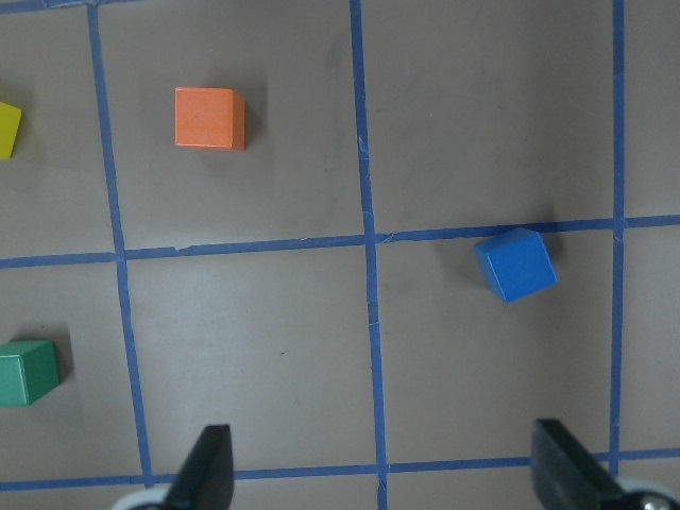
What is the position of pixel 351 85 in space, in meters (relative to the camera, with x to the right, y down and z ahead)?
(0.008, -0.157, 0.458)

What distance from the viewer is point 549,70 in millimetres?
452

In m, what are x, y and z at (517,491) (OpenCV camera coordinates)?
(0.182, 0.244, 0.510)

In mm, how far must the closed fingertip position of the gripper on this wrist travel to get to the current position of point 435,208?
337

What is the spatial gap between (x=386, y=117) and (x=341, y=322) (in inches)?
7.94

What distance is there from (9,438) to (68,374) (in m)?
0.100

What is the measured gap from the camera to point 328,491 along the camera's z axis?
1.686 ft

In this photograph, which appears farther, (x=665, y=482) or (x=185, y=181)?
(x=665, y=482)

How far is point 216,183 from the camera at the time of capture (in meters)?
0.474

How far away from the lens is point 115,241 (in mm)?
484

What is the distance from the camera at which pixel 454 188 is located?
1.539ft

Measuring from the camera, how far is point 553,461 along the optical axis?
130 millimetres

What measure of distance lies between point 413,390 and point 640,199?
28.4cm

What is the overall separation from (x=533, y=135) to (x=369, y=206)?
0.547 ft

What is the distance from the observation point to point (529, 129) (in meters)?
0.460

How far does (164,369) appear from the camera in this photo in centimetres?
50.0

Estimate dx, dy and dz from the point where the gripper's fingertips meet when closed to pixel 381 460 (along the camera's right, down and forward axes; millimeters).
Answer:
(29, 154, 348)

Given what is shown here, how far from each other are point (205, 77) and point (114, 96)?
0.089 meters

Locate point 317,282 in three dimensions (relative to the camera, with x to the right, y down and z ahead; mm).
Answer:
(-25, 27, 485)

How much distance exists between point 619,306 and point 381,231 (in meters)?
0.244

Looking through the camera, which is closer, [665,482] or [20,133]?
[20,133]

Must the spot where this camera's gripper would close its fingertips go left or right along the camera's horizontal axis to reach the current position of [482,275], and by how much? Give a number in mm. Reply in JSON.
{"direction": "right", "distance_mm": 125}

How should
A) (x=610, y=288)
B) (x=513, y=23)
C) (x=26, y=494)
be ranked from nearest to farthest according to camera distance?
(x=513, y=23), (x=610, y=288), (x=26, y=494)

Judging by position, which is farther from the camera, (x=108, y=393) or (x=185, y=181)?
(x=108, y=393)

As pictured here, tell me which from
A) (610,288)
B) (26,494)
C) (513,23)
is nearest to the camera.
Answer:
(513,23)

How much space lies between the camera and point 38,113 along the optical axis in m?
0.467

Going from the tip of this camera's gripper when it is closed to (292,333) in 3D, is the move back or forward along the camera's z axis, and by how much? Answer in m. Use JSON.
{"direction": "forward", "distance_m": 0.332}
